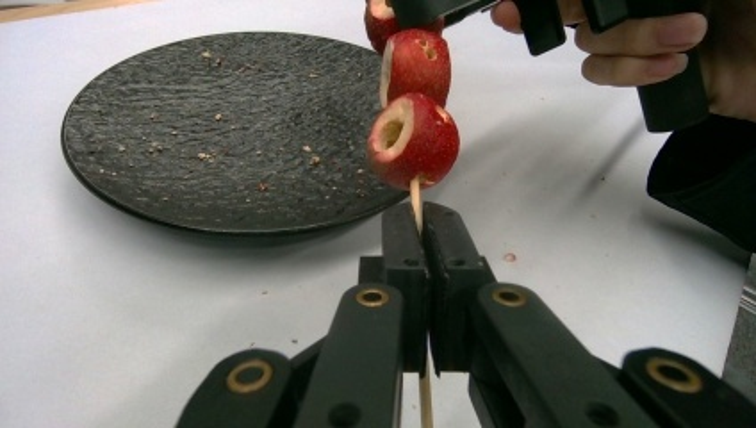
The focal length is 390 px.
Quick check: width of the red cored fruit at column 412, row 141? -> roughly 0.027 m
Find which of the dark plate and the red cored fruit at column 412, row 141 lies farther from the camera. -> the dark plate
